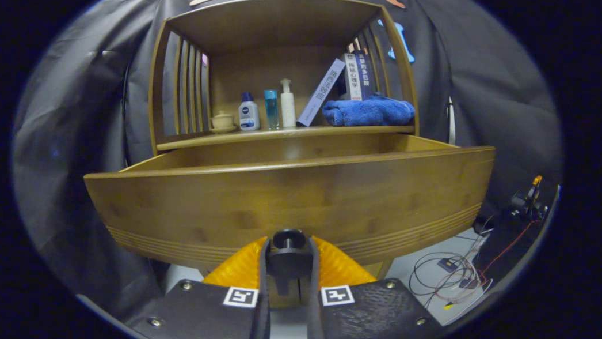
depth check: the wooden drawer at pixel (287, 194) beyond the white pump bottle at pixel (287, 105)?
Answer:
No.
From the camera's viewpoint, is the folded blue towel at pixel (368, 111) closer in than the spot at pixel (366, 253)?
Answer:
No.
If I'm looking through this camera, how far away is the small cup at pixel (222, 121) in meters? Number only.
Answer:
0.559
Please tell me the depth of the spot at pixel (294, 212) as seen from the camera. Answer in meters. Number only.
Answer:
0.161
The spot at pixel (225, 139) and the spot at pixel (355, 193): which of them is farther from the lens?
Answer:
spot at pixel (225, 139)
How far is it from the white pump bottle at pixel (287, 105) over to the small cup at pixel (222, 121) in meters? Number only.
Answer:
0.227
